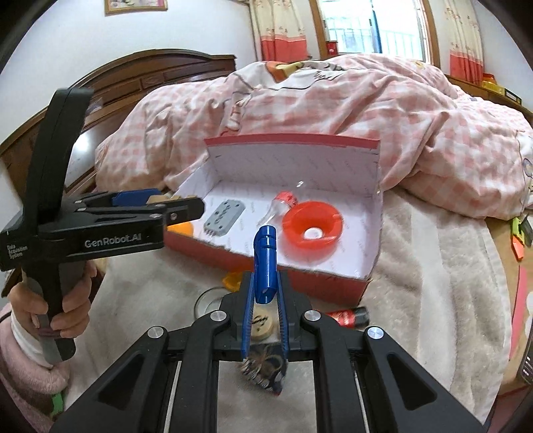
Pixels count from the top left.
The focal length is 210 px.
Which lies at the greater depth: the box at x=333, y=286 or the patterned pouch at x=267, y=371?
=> The box is deeper.
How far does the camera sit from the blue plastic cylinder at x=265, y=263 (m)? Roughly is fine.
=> 0.12 metres, roughly.
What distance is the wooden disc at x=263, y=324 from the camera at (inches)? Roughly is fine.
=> The depth is 7 inches.
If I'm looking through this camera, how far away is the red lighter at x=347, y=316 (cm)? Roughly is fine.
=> Maybe 16 centimetres.
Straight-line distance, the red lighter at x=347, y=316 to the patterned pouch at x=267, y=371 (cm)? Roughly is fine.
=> My estimate is 8 centimetres.
